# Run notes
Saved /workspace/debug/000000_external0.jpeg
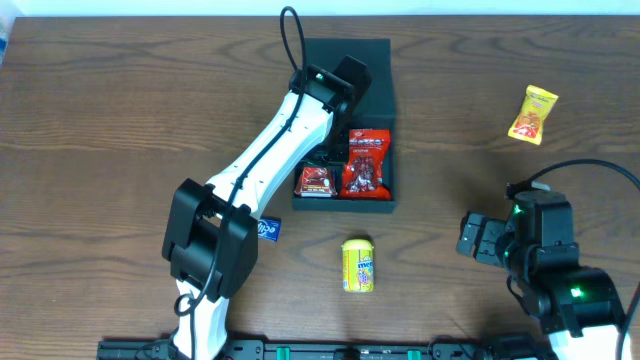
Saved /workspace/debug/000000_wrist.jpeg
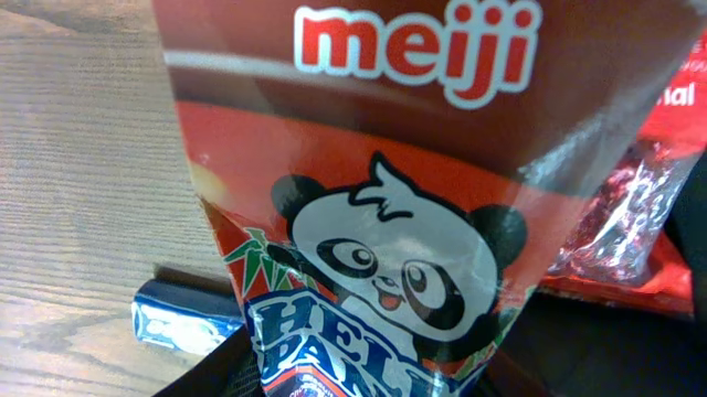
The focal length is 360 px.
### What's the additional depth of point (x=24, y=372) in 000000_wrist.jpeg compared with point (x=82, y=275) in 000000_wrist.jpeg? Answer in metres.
around 0.049 meters

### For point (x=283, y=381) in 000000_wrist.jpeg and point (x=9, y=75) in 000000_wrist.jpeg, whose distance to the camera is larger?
point (x=9, y=75) in 000000_wrist.jpeg

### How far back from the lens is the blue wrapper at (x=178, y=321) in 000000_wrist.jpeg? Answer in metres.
around 0.219 meters

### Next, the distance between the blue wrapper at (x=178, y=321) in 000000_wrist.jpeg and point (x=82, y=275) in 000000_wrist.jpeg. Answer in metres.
around 0.083 meters

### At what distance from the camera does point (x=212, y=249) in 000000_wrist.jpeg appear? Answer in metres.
around 0.221 meters

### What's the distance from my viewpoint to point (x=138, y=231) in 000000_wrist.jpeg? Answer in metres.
around 0.221 meters

